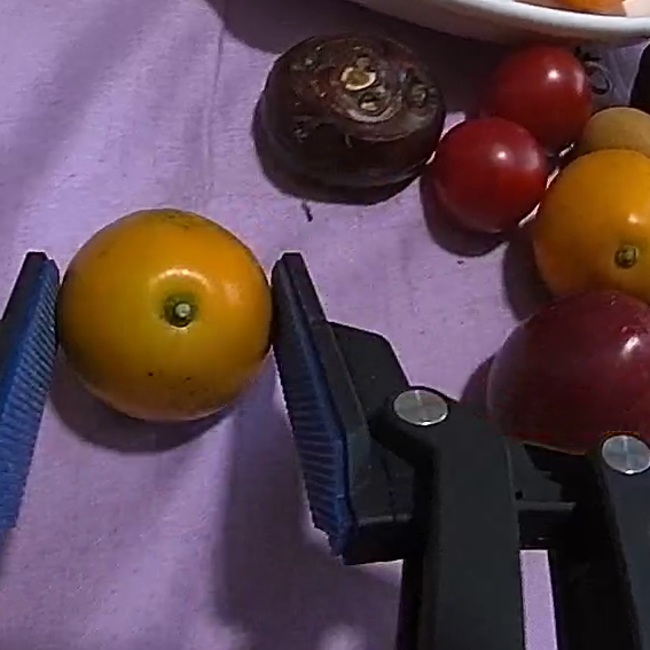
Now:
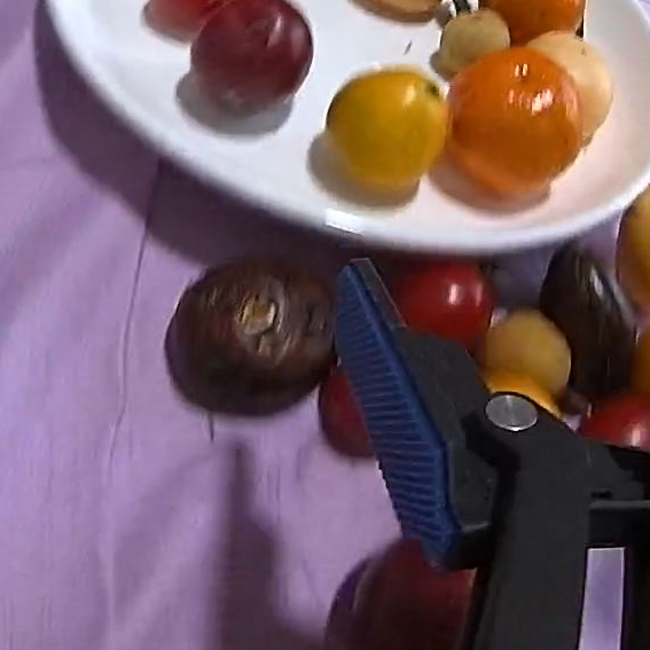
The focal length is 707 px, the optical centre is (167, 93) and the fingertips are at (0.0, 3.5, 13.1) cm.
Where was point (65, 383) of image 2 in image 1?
[144, 167]
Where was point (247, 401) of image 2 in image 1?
[347, 172]
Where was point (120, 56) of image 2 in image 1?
out of view
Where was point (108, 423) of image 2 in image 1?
[193, 207]
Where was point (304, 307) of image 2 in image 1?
[403, 76]
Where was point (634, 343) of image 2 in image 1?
out of view
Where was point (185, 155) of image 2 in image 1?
out of view
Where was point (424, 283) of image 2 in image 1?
[523, 63]
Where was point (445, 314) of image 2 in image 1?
[546, 93]
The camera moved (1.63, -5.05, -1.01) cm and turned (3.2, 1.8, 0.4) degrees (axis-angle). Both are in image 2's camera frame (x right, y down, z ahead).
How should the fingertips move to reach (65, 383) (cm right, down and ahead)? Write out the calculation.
Same point in image 1: (144, 167)
Lens distortion: too large to triangulate
Depth by eye ≈ 17.4 cm
Right of the camera ≈ -2.7 cm
Down from the camera ≈ 7.6 cm
From the fingertips = (right, down, depth) - fingertips = (-2.7, 7.6, 17.4) - (0.0, 3.5, 13.1) = (-2.7, 4.1, 4.3) cm
Between the fingers? no
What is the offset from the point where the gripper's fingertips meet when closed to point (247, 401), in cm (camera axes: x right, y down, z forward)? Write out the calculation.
Same point in image 1: (347, 172)
Lens distortion: too large to triangulate
Depth by eye ≈ 16.7 cm
Right of the camera ≈ 2.0 cm
Down from the camera ≈ 7.8 cm
From the fingertips = (right, down, depth) - fingertips = (2.0, 7.8, 16.7) - (0.0, 3.5, 13.1) = (2.0, 4.3, 3.6) cm
Between the fingers? no
